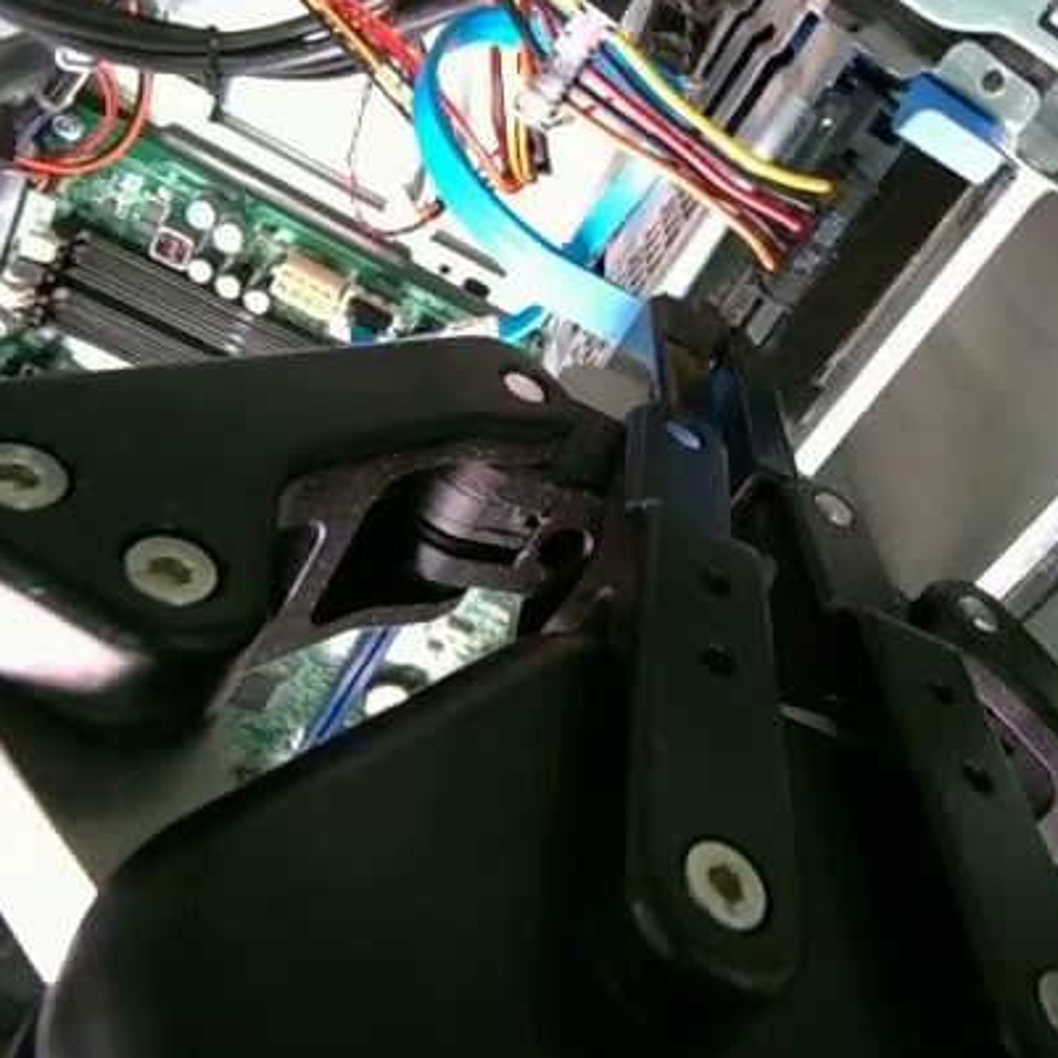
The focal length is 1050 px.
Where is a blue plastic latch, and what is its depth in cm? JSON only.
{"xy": [937, 122], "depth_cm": 15.6}
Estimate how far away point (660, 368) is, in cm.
14.3
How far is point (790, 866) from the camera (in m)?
0.07
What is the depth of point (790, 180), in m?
0.16
